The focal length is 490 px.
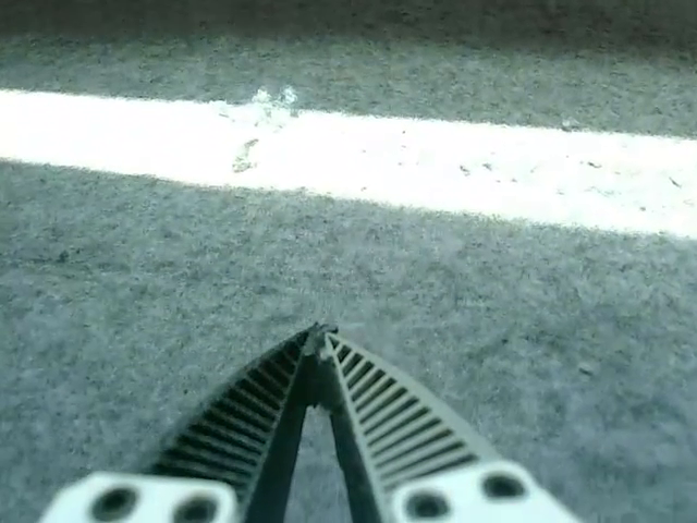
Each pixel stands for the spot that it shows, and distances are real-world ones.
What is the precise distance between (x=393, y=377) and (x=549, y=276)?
0.482 feet

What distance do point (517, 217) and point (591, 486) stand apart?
0.12 m

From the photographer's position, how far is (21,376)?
0.19m

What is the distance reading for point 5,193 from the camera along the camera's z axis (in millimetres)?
246

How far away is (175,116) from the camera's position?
0.932 ft

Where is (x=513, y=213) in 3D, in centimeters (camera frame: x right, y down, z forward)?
(8.3, -2.4, 24.9)

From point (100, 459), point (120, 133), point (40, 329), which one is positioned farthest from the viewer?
point (120, 133)

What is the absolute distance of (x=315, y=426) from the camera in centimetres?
18.3

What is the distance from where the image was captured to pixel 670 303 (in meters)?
0.22

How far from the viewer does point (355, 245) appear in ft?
0.77

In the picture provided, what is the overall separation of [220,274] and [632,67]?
0.988 ft

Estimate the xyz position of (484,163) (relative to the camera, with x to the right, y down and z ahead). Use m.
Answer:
(0.074, -0.053, 0.269)

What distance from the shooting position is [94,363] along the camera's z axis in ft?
0.64

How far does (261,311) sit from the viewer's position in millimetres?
211

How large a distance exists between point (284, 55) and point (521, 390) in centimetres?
25.2

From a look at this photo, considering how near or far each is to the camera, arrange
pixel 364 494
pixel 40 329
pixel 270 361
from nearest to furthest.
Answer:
pixel 364 494
pixel 270 361
pixel 40 329

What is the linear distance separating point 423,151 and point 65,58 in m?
0.24

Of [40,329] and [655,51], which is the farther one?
[655,51]

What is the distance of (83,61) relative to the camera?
0.31 metres

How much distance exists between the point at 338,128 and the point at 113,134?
0.12 metres

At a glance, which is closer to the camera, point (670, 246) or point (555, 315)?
point (555, 315)

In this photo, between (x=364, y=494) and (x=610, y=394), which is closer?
(x=364, y=494)

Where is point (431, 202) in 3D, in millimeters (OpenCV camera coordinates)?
(43, -30, 251)
